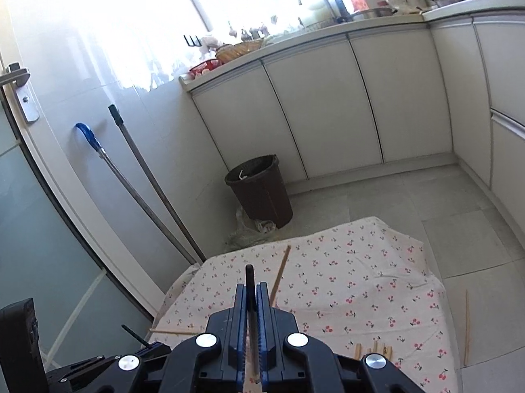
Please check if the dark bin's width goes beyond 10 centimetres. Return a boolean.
True
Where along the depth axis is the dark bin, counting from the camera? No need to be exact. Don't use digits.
One hundred five centimetres
